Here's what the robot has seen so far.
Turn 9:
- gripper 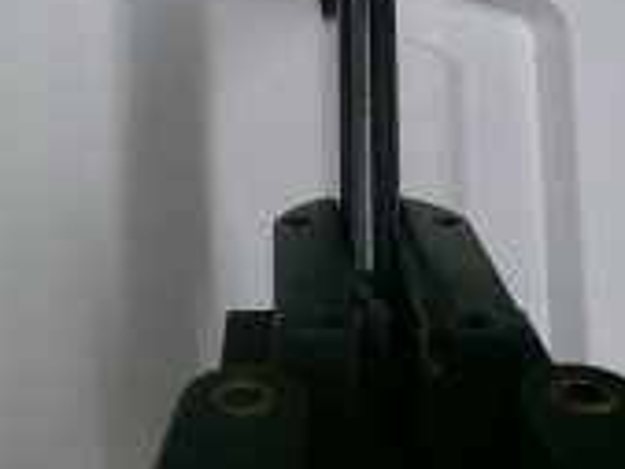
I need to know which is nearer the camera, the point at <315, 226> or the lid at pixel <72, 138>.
point at <315, 226>
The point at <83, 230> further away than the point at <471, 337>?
yes
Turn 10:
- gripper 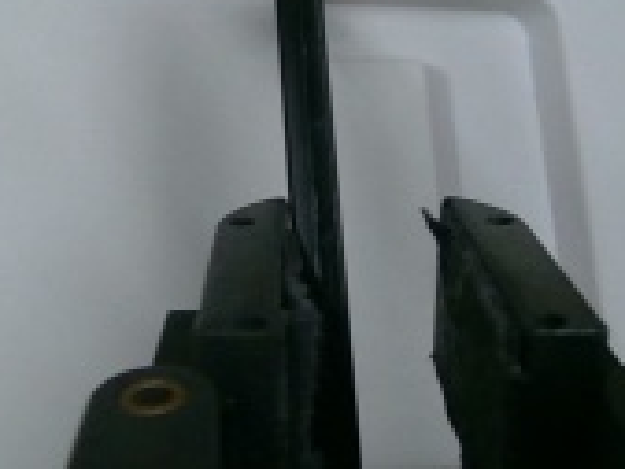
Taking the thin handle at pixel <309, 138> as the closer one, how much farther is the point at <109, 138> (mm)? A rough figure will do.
64
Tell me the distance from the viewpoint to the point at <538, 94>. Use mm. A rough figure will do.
193
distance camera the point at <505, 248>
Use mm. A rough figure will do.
89
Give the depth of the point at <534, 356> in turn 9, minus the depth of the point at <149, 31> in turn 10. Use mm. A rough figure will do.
-102
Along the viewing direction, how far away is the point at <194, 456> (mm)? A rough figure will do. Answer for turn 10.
63
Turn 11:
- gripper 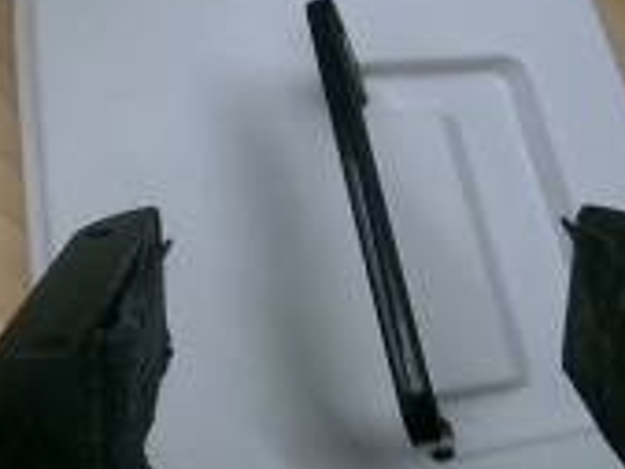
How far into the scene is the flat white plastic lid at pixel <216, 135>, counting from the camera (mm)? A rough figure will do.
216
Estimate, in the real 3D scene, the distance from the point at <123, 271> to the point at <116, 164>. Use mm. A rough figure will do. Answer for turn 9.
25
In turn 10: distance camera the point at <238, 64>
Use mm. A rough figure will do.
183
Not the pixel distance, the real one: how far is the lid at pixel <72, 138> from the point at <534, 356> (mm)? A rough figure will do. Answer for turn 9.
133
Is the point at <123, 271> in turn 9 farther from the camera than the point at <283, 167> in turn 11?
no
